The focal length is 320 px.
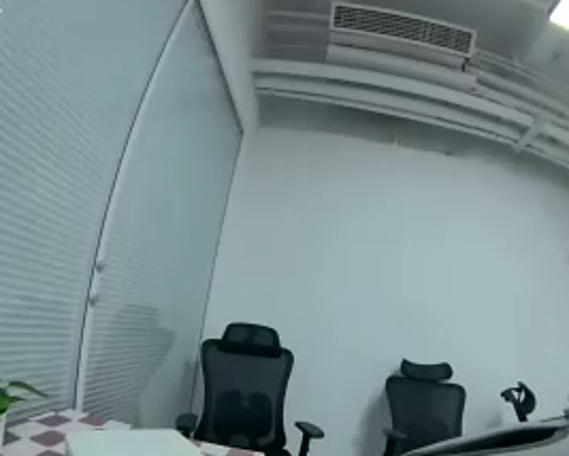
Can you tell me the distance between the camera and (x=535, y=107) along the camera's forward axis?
207.3 cm

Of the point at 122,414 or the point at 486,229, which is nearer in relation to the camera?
the point at 122,414

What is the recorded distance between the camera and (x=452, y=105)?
2297 mm

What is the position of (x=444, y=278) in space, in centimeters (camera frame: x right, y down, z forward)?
(120.2, 33.4, 224.0)

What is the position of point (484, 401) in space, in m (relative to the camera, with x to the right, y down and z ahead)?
(1.517, 1.227, 1.889)

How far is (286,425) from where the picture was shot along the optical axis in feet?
6.30

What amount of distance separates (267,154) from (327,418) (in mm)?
2065

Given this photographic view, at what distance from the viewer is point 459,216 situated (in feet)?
7.94

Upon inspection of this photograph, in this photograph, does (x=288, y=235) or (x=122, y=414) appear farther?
(x=288, y=235)

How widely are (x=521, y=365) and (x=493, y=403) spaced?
1.290 feet

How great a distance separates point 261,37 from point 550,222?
9.232 ft

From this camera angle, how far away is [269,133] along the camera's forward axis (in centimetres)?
272.6

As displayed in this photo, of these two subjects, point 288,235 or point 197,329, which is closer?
point 197,329

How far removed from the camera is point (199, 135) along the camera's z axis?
167.9cm

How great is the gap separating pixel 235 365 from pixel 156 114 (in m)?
1.30

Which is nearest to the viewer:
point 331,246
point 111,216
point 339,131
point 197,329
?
point 111,216

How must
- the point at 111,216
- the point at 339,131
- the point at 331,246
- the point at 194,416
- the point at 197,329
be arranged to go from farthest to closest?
the point at 339,131 > the point at 331,246 > the point at 197,329 > the point at 194,416 > the point at 111,216

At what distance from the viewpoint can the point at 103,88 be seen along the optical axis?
3.029ft

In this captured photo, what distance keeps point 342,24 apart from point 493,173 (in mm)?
1736

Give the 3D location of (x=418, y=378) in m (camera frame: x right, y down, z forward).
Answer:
(0.892, 0.958, 1.836)

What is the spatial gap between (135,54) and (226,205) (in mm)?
1305

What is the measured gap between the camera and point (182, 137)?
1491 millimetres

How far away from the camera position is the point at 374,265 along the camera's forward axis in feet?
7.50
